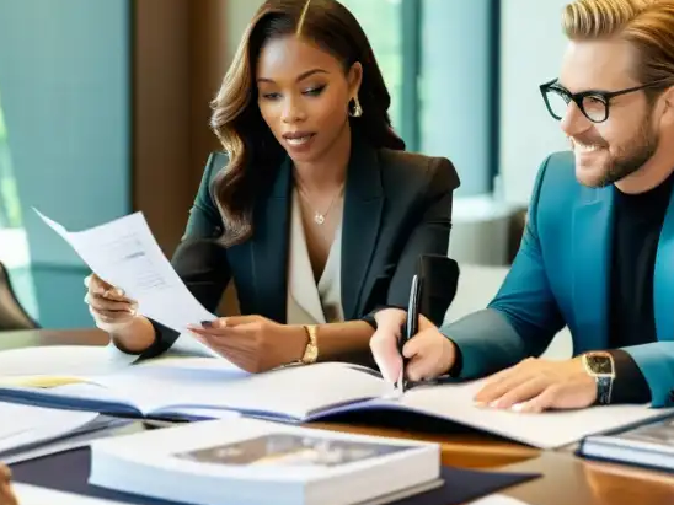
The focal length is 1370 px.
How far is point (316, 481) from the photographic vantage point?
4.16ft

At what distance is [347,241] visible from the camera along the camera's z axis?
256 centimetres

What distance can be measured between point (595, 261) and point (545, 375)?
513 millimetres

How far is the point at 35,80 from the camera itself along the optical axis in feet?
15.1

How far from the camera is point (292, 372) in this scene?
199 cm

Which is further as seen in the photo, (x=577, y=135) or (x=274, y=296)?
(x=274, y=296)

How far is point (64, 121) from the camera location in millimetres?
4718

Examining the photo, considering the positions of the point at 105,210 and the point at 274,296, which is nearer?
the point at 274,296

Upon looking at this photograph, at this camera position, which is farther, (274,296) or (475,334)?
(274,296)

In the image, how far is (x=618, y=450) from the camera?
1.54 m

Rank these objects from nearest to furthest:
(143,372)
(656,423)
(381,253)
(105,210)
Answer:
(656,423), (143,372), (381,253), (105,210)

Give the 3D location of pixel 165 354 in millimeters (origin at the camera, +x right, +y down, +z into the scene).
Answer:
(-284, 169, 2304)

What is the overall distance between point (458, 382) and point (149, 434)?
635 mm

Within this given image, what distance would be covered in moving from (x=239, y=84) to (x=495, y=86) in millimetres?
4083

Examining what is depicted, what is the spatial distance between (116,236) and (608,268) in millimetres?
833

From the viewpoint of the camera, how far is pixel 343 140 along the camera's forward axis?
2.65 m

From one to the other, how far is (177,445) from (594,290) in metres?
1.05

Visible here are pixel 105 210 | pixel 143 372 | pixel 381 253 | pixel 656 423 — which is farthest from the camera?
pixel 105 210

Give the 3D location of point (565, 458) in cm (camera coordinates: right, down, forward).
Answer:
(26, 24, 156)

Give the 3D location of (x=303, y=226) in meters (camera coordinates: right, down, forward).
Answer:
(-0.06, -0.05, 2.63)

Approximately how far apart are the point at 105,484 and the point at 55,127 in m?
3.42

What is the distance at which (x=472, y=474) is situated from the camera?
1.47 meters

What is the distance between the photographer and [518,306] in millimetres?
2350
